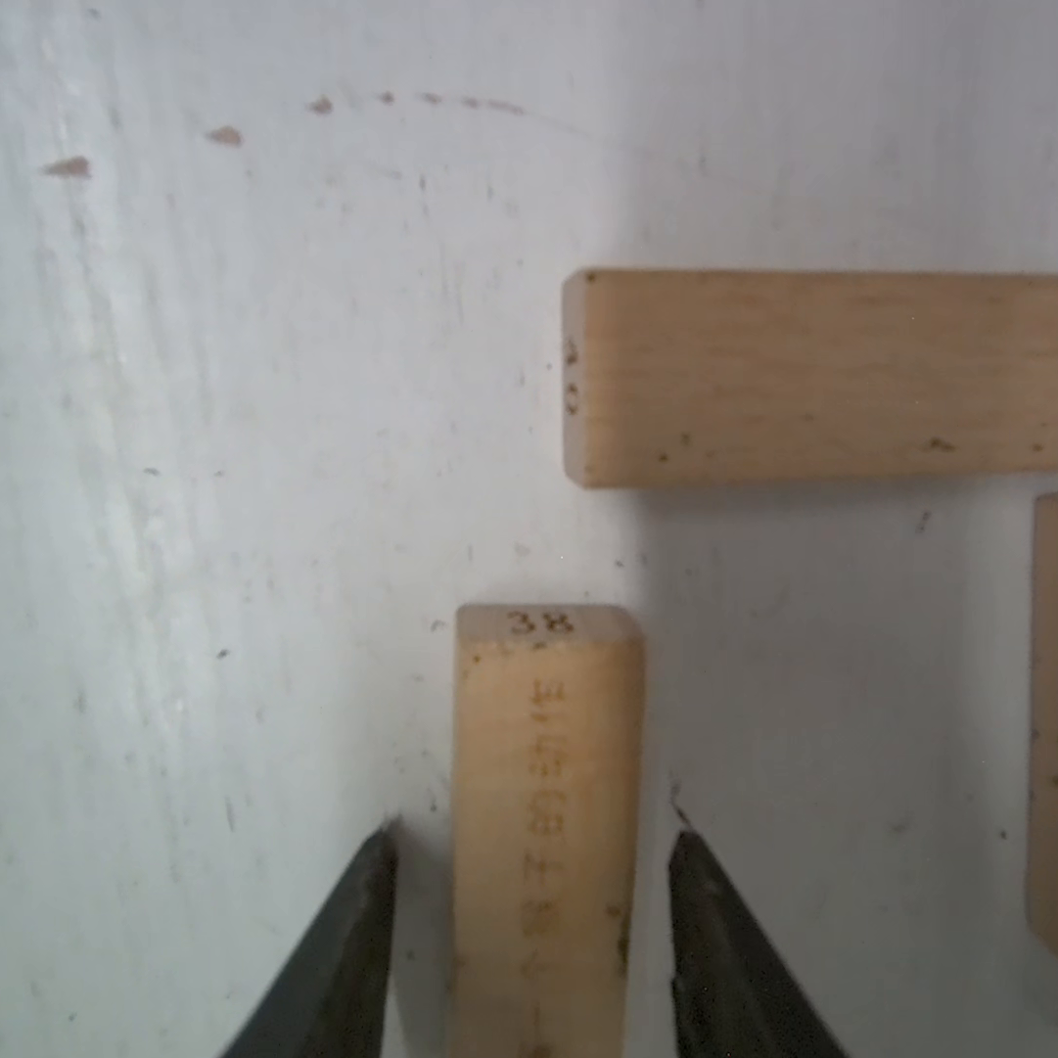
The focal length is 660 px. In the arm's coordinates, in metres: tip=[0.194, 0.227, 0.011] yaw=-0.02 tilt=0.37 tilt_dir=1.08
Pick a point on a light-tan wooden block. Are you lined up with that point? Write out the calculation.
Light-tan wooden block: pixel (729, 376)
Going straight down, the gripper lands at: (524, 875)
Offset right in the picture ≈ 0.023 m
Offset up in the picture ≈ 0.066 m
Picture right, in the arm's axes = (cos(yaw), sin(yaw)) = (cos(-0.02), sin(-0.02)) = (1.000, -0.020)
Picture up, in the arm's axes = (-sin(yaw), cos(yaw)) = (0.020, 1.000)
Move = offset right · picture right + offset up · picture up = 0.023 · (1.000, -0.020) + 0.066 · (0.020, 1.000) = (0.024, 0.066) m
New position = tip + move = (0.194, 0.227) + (0.024, 0.066) = (0.218, 0.293) m
Distance to move = √(0.024² + 0.066²) = 0.070 m
Lined up (within 0.02 m)? 0.070 ≥ 0.02, so no
